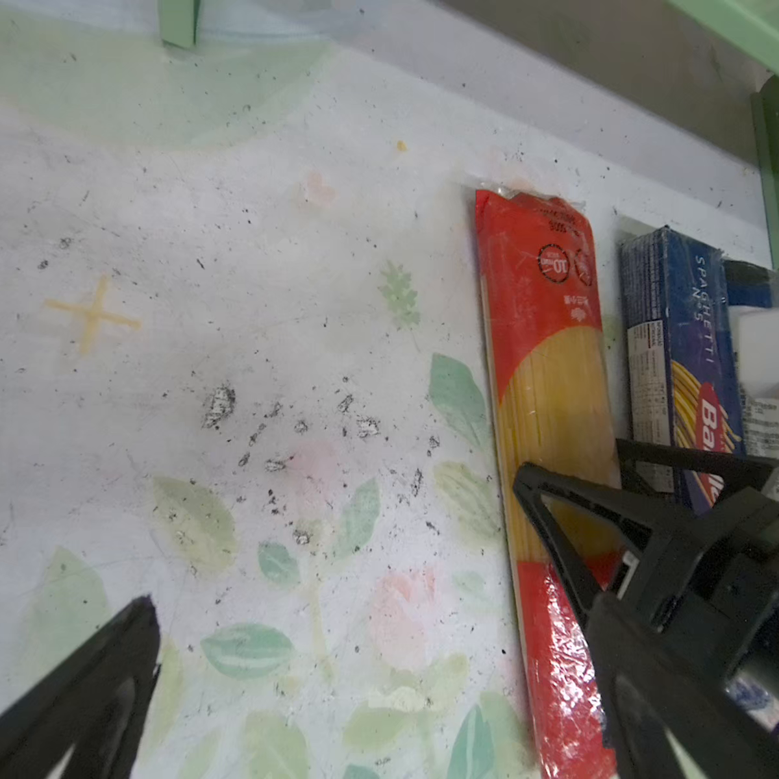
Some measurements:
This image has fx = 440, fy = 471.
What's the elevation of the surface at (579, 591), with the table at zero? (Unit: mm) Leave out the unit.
43
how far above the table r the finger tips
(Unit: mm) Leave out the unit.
98
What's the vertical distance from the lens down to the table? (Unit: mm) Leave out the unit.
193
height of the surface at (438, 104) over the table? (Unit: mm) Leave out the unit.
0
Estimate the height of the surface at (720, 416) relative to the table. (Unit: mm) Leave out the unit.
17
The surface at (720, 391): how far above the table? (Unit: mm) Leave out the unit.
17
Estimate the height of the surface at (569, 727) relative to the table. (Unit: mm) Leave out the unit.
16
